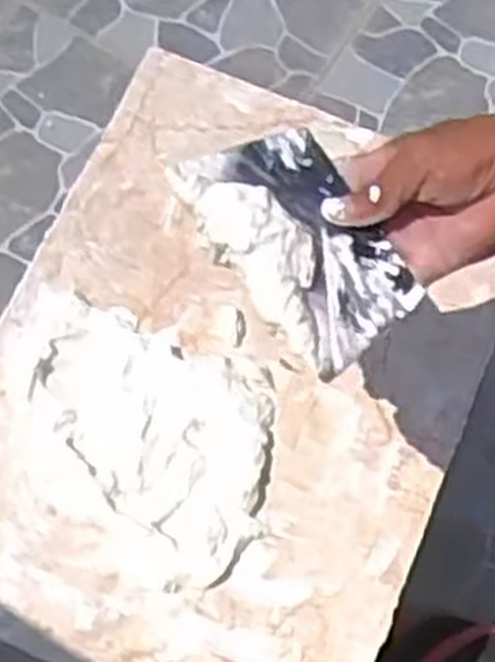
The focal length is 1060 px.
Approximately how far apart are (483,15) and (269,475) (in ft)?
2.681

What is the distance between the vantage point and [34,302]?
82.2 cm

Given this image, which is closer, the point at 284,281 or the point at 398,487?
the point at 284,281

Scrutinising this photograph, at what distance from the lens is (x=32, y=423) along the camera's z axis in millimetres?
778

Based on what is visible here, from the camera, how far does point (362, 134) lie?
877 mm

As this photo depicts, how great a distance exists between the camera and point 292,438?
0.787m

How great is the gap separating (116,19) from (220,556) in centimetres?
80.3

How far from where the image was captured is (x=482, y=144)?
55.7cm

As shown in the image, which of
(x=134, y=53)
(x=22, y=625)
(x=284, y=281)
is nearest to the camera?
(x=284, y=281)

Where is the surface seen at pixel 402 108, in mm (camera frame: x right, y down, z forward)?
(188, -268, 1295)

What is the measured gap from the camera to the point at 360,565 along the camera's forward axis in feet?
2.499

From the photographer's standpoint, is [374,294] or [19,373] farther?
[19,373]

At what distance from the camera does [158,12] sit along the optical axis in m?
1.331

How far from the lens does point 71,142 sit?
4.182ft

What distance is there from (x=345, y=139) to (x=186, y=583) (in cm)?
38.5

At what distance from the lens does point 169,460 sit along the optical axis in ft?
2.505

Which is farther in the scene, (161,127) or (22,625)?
(161,127)

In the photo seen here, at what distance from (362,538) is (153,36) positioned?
0.773 metres

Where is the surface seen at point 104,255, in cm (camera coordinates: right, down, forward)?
(-11.3, -5.9, 83.6)

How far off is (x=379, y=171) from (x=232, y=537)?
0.301 m

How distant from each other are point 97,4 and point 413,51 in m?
0.398

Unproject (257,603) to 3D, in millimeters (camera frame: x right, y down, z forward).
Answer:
(7, 193, 745)

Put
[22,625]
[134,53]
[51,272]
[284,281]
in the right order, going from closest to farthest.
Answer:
1. [284,281]
2. [22,625]
3. [51,272]
4. [134,53]
